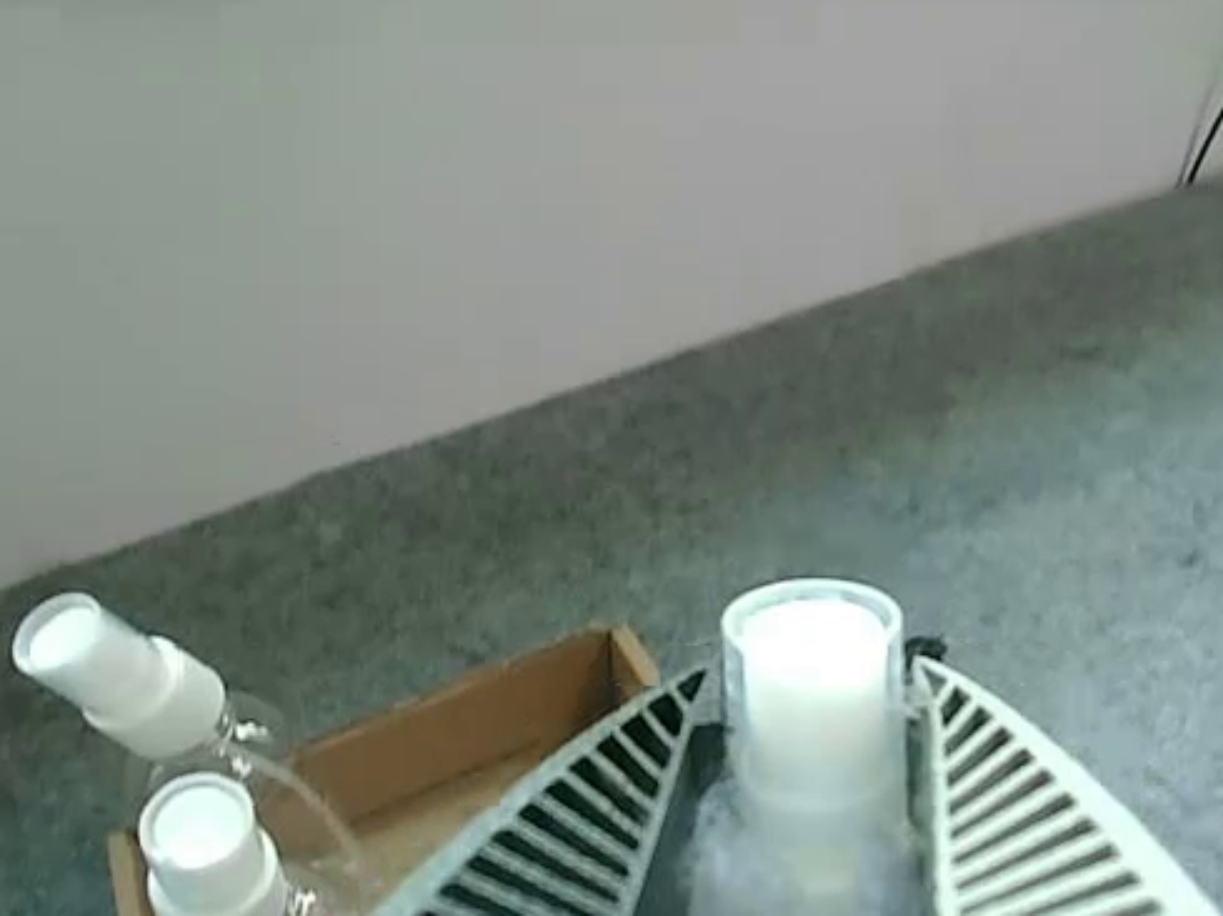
<question>How far from the camera would you say the whitish translucent cylindrical cap @ (148,694) is? (Unit: inches)</question>
<answer>roughly 9.2 inches</answer>
<question>How long is the whitish translucent cylindrical cap @ (148,694), as best you can tell? (Unit: inches)</question>
<answer>roughly 1.8 inches</answer>
<question>Camera distance of the box? (Unit: inches)</question>
<answer>roughly 13.8 inches</answer>
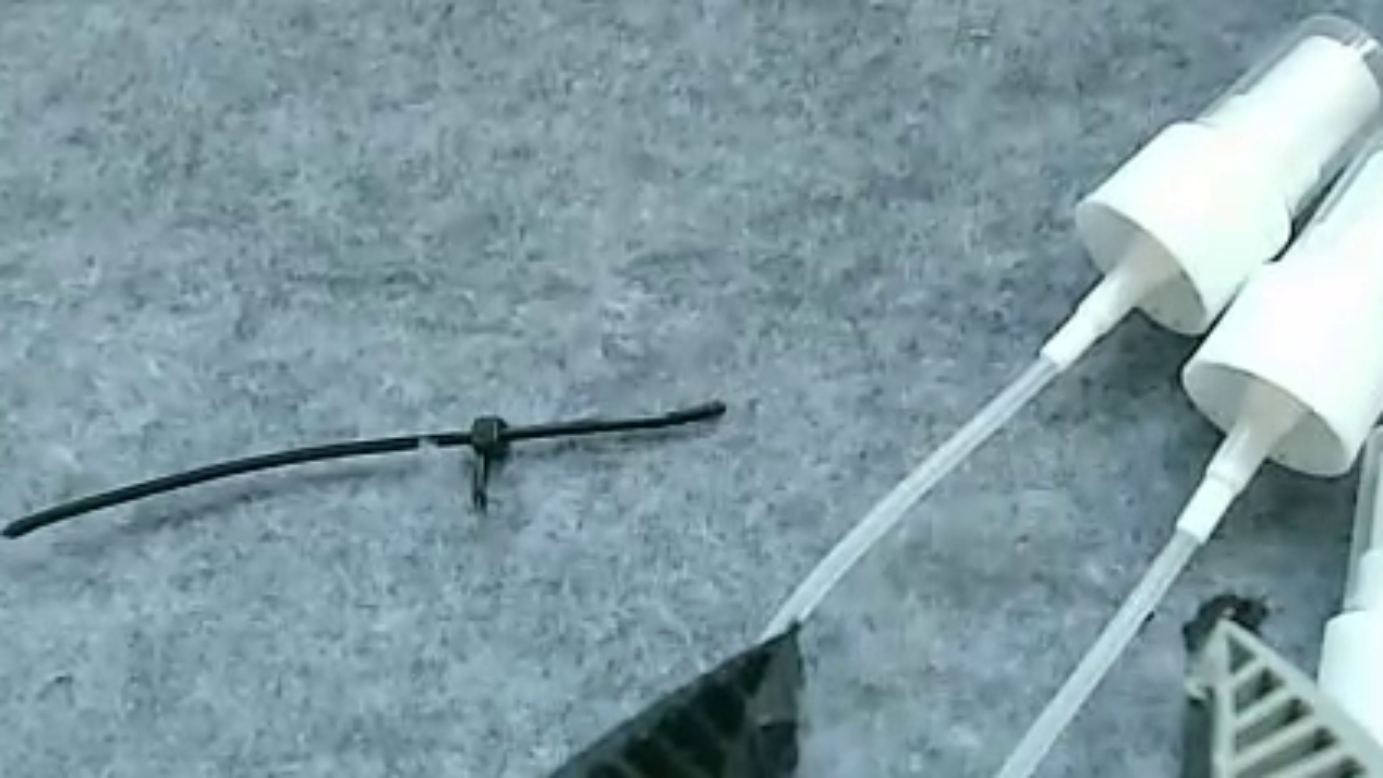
<question>How far from the camera would you say the whitish translucent cylindrical cap @ (1204,204) is? (Unit: inches)</question>
<answer>roughly 7.2 inches</answer>
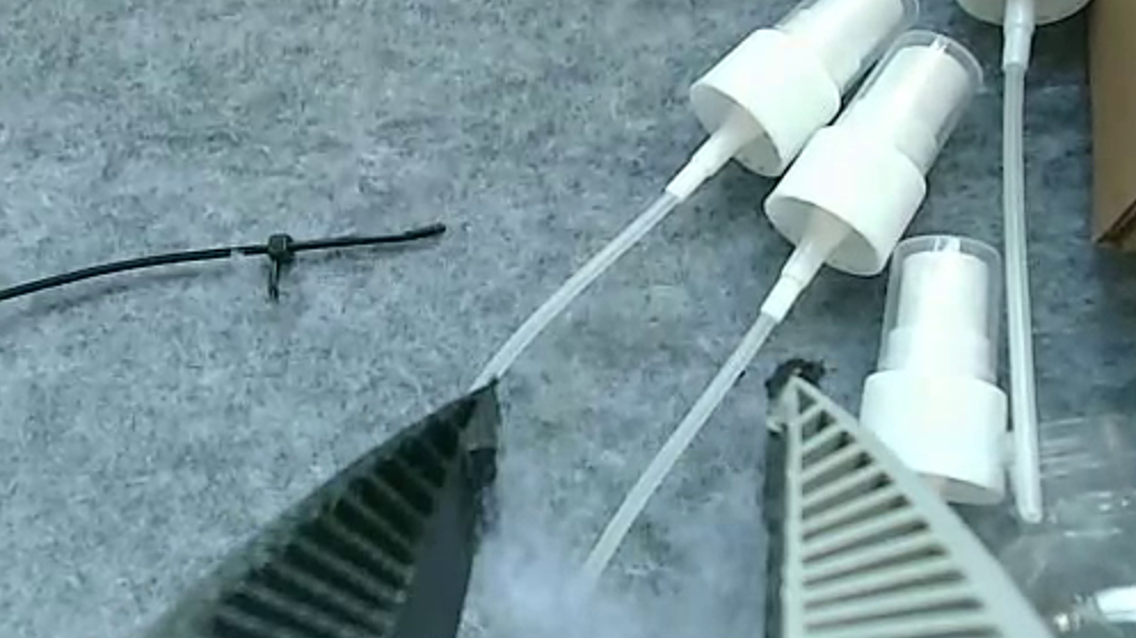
<question>How far from the camera would you say the whitish translucent cylindrical cap @ (926,78) is? (Unit: inches)</question>
<answer>roughly 7.2 inches</answer>
